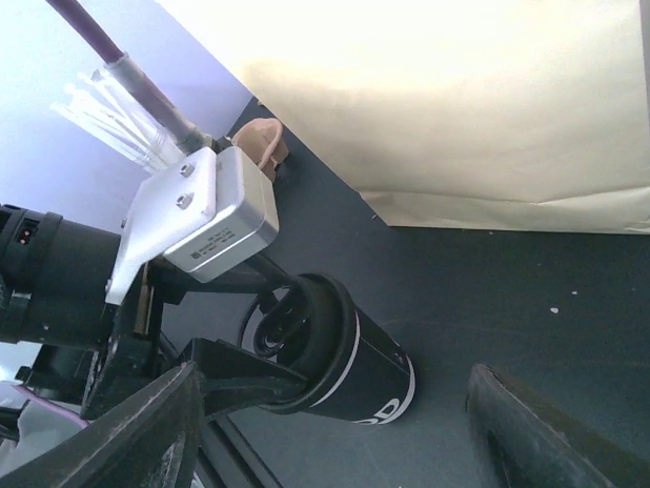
proximity winner pixel [182, 28] vs pixel [300, 269] - pixel [300, 269]
further back: pixel [268, 307] or pixel [285, 383] - pixel [268, 307]
measured depth of pixel [93, 371] - 19.0 centimetres
camera depth of pixel [339, 476] - 31.4 centimetres
